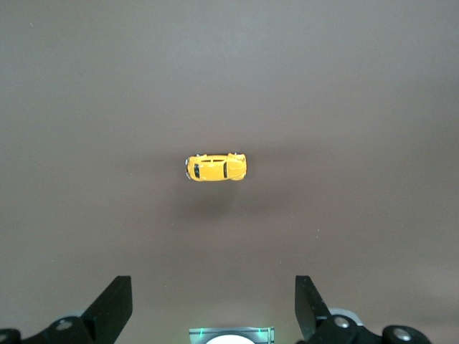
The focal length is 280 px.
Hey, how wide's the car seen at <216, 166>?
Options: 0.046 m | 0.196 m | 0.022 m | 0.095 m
0.046 m
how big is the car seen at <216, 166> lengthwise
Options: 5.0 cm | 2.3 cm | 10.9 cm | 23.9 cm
10.9 cm
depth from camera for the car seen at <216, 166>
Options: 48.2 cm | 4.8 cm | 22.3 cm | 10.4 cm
48.2 cm
